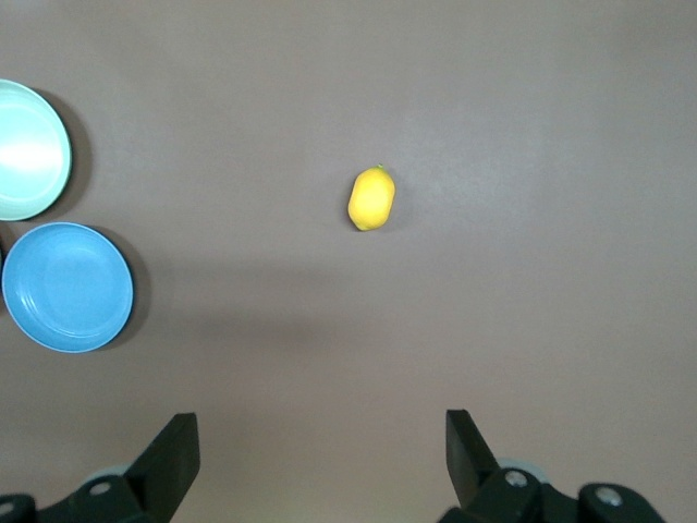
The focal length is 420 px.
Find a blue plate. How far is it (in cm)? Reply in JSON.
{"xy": [69, 288], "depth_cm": 63.9}
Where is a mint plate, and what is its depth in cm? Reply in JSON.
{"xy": [32, 149], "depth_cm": 60.9}
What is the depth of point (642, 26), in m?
0.568
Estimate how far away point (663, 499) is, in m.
0.649
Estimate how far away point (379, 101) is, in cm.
59.5
